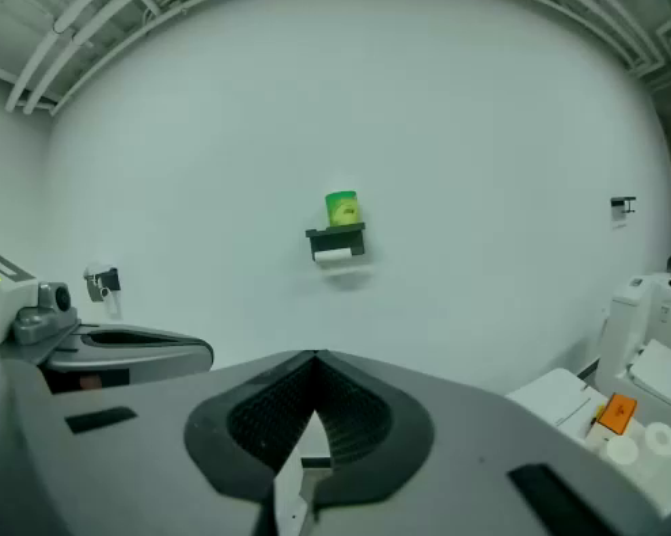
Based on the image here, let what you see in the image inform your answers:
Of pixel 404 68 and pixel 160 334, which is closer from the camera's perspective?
pixel 160 334

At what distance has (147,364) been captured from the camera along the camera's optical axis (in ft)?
0.26

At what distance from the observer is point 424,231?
2.156ft

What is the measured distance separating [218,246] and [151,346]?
667 mm

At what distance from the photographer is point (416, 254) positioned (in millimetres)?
671

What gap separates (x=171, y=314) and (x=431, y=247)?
105.9cm

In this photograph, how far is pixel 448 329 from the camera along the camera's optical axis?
28.45 inches

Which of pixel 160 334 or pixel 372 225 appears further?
pixel 372 225

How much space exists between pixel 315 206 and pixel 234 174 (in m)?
0.32

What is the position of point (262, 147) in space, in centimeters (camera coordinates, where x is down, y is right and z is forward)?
(-41.2, -24.3, 60.1)

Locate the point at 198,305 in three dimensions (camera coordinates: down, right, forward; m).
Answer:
(0.160, -0.536, 0.709)

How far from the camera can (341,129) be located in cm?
59.4

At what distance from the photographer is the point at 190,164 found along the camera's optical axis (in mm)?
606

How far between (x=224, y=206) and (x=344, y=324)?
59.6 centimetres

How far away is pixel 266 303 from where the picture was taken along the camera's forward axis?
0.70m

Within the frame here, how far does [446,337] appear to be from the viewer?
0.73 m

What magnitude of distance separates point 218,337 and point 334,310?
0.49 metres

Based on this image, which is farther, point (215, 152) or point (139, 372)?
point (215, 152)

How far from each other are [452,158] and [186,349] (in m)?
0.83

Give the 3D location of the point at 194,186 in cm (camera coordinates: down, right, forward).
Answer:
(-29.9, -52.0, 62.2)

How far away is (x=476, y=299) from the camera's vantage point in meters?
0.70

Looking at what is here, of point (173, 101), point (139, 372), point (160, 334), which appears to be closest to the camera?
point (139, 372)

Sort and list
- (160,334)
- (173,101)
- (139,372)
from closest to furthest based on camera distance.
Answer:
(139,372)
(160,334)
(173,101)
